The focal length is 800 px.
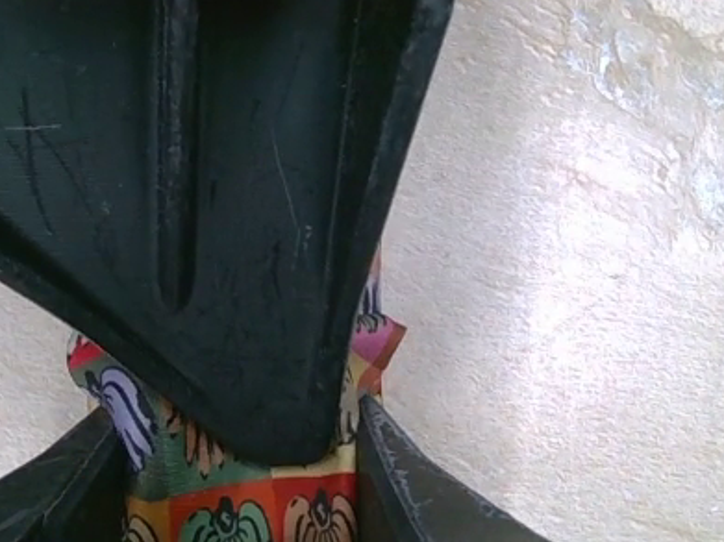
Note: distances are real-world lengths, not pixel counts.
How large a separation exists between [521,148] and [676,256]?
0.039 metres

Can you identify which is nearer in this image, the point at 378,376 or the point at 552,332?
the point at 378,376

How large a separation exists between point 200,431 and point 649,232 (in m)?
0.106

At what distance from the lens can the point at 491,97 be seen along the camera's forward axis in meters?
0.171

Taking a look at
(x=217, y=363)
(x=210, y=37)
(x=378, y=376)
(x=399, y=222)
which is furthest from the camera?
(x=399, y=222)

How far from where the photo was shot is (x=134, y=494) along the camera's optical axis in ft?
0.367

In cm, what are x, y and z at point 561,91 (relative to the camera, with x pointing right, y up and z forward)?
(4.1, 3.8, 17.3)

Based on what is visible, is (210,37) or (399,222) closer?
(210,37)

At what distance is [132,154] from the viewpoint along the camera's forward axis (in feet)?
0.274

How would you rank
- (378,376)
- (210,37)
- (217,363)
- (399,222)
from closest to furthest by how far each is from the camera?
(210,37) < (217,363) < (378,376) < (399,222)

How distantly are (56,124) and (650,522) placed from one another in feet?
0.466

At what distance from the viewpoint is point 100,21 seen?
0.250 feet

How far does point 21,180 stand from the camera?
8.3 cm

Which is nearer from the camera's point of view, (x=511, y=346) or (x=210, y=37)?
(x=210, y=37)

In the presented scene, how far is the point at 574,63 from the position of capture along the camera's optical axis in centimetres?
17.3

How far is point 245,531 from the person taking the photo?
112mm

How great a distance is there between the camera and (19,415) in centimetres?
15.4

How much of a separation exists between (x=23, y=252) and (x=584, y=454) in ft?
0.401

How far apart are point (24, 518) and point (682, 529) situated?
0.135 metres

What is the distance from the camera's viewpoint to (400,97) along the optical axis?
0.079m

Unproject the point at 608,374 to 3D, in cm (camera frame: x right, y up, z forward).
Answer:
(5.0, -2.1, 16.9)

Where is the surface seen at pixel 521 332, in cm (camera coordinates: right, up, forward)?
(3.2, -1.3, 16.8)

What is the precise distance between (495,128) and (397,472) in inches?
3.59
